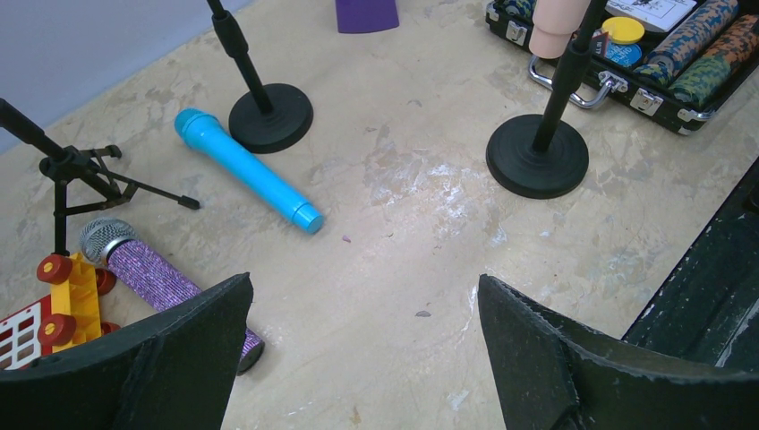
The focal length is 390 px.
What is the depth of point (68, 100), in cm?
56.5
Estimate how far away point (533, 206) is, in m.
0.409
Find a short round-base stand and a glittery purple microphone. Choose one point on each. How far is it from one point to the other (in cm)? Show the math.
Short round-base stand: at (539, 174), depth: about 41.0 cm
Glittery purple microphone: at (112, 245), depth: about 38.7 cm
Difference in the image plane: about 44.8 cm
Depth difference = 41.0 - 38.7 = 2.3 cm
Straight-line distance = sqrt(difference in the image plane^2 + depth difference^2) = sqrt(44.8^2 + 2.3^2) = 44.9 cm
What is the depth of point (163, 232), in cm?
43.8
